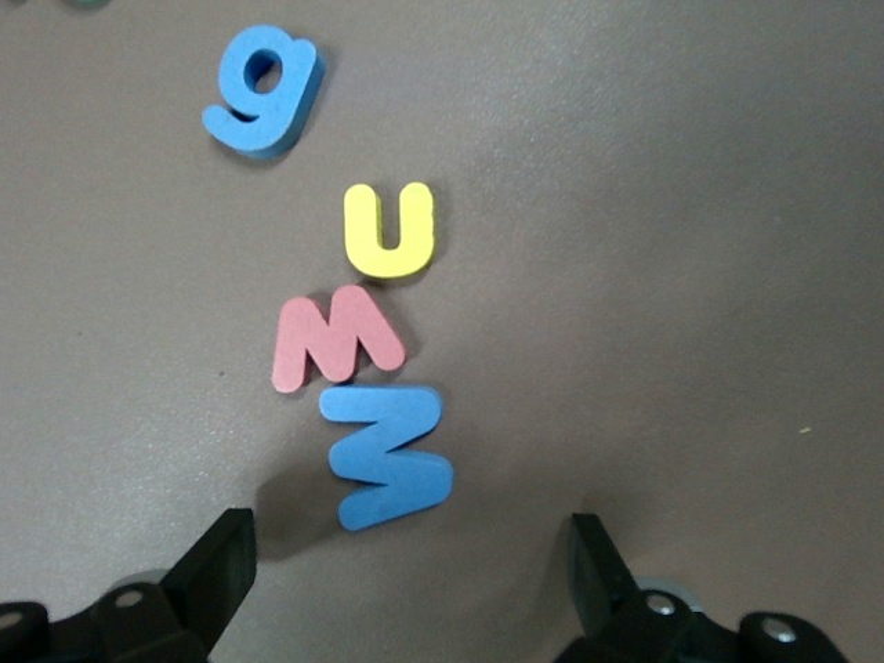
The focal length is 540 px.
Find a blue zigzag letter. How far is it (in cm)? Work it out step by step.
Position in the image: (412, 479)
Edge pixels: (377, 386), (400, 515)
Apparent span = sqrt((400 - 377)^2 + (515 - 386)^2) = 131 px
Physical span ≈ 3.4 cm
Depth = focal length * physical span / apparent span = 540 * 3.4 / 131 = 14.0 cm
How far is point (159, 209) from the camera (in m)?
0.148
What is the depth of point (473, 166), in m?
0.143
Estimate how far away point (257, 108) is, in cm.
13.8
